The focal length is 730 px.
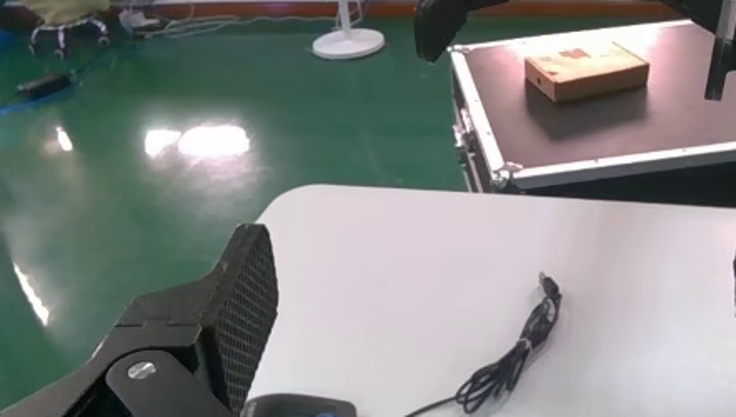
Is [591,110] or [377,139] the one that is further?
[377,139]

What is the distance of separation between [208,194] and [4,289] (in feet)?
2.254

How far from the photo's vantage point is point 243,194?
259.0 centimetres

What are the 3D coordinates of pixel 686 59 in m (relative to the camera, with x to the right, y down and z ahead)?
(0.811, -0.380, 1.752)

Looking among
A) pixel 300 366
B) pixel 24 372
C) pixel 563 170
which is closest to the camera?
pixel 300 366

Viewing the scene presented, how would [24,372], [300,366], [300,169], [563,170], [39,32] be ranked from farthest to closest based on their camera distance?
[39,32]
[300,169]
[24,372]
[563,170]
[300,366]

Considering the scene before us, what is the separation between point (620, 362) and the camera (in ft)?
1.988

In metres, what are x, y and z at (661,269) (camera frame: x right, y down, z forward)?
(0.297, 0.061, 0.700)

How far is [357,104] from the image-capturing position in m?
3.161

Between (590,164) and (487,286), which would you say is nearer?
(487,286)

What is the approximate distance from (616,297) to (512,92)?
41.39 inches

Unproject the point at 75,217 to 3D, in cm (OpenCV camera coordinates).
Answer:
(-93.9, 3.0, 249.4)

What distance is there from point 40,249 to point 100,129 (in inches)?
31.29

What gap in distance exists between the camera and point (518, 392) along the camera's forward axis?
0.595 meters

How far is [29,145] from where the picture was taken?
2.928 metres

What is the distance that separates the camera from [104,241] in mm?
2380

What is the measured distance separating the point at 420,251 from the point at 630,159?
774mm

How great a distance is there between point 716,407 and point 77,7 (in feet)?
12.840

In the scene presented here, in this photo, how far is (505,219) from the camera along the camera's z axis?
799 mm

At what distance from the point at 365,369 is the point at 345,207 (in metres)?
0.253

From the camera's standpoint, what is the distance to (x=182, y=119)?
10.095 ft

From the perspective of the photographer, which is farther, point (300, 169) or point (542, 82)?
point (300, 169)

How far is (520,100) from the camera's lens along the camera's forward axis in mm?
1613
